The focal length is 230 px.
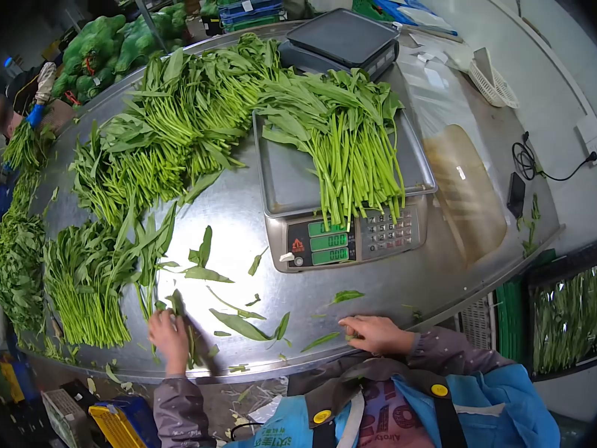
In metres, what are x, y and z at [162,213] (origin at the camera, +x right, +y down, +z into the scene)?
(-0.345, -0.028, 0.507)

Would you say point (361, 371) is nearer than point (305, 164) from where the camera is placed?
Yes

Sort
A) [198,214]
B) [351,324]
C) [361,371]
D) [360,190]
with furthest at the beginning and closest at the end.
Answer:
1. [198,214]
2. [351,324]
3. [360,190]
4. [361,371]

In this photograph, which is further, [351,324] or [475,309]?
[475,309]

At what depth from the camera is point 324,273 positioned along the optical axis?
47.7cm

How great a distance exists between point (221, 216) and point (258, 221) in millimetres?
88

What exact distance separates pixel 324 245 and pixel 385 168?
0.184m

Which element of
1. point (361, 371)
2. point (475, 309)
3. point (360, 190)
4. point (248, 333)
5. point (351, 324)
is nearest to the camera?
point (361, 371)

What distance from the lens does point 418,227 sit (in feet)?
1.454

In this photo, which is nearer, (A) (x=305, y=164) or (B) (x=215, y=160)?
(A) (x=305, y=164)

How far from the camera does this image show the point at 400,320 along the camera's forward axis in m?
0.457

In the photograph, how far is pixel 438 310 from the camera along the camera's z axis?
0.440m

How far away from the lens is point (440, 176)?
1.749ft

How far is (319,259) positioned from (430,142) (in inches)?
17.72

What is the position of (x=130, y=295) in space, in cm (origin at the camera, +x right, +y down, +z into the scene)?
(-43.5, 18.2, 45.2)

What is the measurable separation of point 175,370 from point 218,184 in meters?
0.424

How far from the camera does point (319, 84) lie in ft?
1.253

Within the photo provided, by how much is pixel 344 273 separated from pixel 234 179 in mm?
334

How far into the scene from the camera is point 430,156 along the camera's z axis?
53.7 centimetres

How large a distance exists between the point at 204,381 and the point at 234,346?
0.126 m

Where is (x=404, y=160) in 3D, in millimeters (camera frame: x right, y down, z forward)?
(217, -131, 423)

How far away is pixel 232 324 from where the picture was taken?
0.447 meters

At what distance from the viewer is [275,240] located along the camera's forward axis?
0.435 meters
